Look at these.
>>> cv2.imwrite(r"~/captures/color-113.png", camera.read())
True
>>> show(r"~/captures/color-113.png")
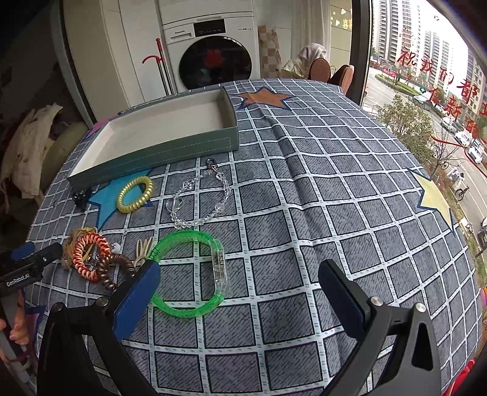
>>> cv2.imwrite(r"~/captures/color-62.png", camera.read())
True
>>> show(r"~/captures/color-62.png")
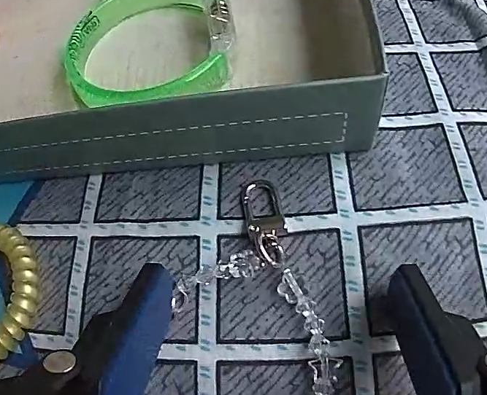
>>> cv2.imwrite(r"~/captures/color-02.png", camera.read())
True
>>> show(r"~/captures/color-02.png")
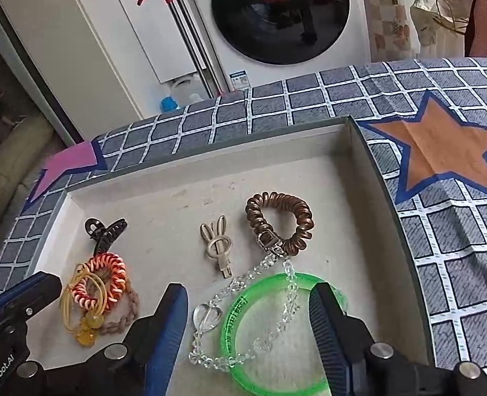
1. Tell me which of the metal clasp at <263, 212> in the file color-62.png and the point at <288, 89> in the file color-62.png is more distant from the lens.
Farther: the metal clasp at <263, 212> in the file color-62.png
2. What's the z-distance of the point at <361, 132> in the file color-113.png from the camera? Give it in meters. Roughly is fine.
0.26 meters.
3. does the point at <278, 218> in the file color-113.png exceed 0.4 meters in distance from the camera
No
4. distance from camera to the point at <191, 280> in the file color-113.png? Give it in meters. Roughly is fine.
About 0.14 meters.
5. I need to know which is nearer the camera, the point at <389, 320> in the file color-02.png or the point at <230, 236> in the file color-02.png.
The closer one is the point at <389, 320> in the file color-02.png.
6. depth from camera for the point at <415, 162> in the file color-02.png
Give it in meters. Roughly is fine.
It's 0.22 meters away.
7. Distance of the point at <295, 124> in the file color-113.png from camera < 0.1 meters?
No
